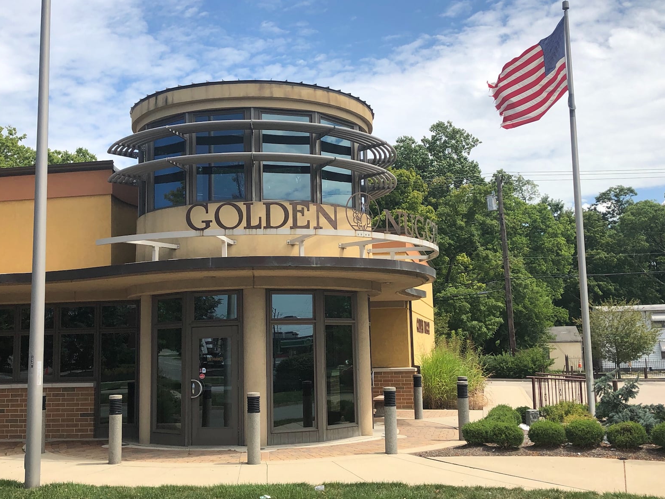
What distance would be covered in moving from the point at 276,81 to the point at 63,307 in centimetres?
720

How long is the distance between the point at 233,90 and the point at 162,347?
550 cm

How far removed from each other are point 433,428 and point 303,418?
13.0 feet

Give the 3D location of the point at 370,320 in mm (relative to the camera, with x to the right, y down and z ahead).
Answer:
(1191, 2205, 20711)

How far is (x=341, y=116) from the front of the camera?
14786 mm

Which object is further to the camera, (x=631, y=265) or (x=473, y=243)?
(x=631, y=265)

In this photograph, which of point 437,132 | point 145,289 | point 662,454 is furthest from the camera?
point 437,132

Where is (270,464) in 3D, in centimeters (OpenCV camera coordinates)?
(-102, 352, 1096)

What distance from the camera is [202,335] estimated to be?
13.1 m

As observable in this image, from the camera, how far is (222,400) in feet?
42.6

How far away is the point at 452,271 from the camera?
152ft

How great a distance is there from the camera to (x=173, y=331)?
13.5m

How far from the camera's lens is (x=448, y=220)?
47.8 m

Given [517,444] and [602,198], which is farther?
[602,198]

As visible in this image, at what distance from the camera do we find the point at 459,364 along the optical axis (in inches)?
826

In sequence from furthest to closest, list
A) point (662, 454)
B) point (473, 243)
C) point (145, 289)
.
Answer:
1. point (473, 243)
2. point (145, 289)
3. point (662, 454)

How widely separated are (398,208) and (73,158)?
66.3ft

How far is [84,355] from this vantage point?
15.3 m

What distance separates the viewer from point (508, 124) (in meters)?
14.2

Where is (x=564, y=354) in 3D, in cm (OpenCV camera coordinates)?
(1702, 773, 4908)

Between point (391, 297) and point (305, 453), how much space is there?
26.3 feet

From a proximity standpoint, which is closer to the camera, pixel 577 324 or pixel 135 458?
pixel 135 458

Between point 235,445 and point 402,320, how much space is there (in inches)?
340
